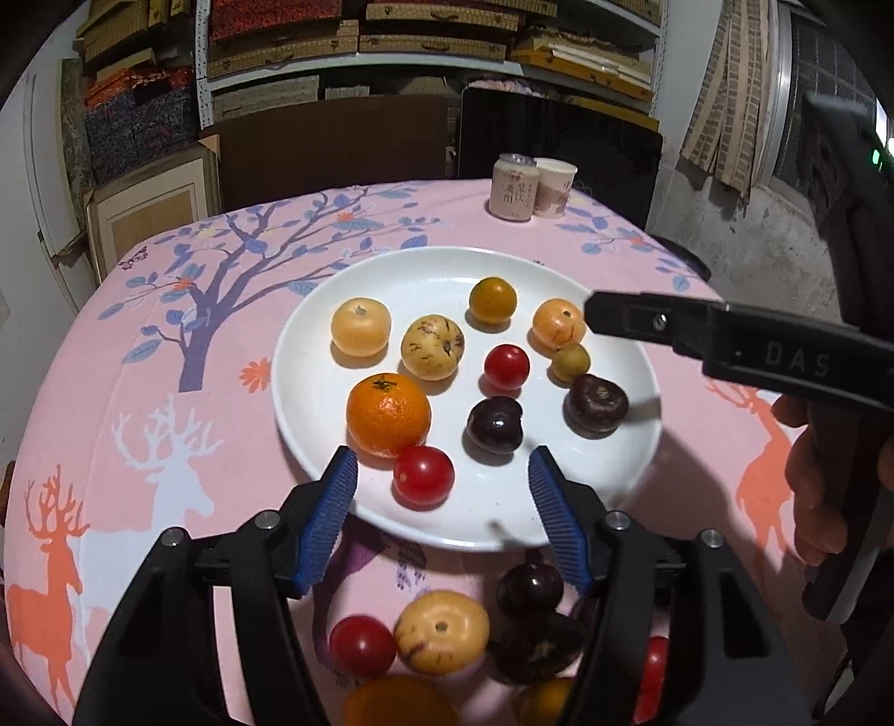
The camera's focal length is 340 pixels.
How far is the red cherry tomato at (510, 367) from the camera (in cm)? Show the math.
Real size ≈ 2.9 cm
Opposite edges: (484, 367), (529, 367)
Size in the image = 529 − 484 = 45 px
Depth = focal length × real size / size in the image = 340 × 2.9 / 45 = 21.9 cm
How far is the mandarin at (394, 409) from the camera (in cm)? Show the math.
Real size ≈ 4.4 cm
Opposite edges: (350, 435), (423, 393)
Size in the image = √((423 − 350)² + (435 − 393)²) = 84 px
Depth = focal length × real size / size in the image = 340 × 4.4 / 84 = 17.8 cm
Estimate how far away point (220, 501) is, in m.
0.16
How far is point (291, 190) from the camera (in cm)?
103.0
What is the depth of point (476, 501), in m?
0.17
